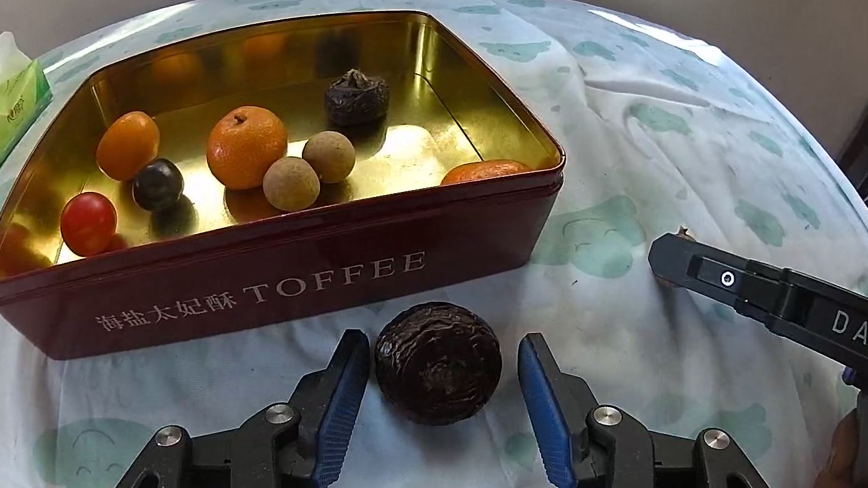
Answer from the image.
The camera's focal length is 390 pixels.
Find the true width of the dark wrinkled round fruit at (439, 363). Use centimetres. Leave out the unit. 3.6
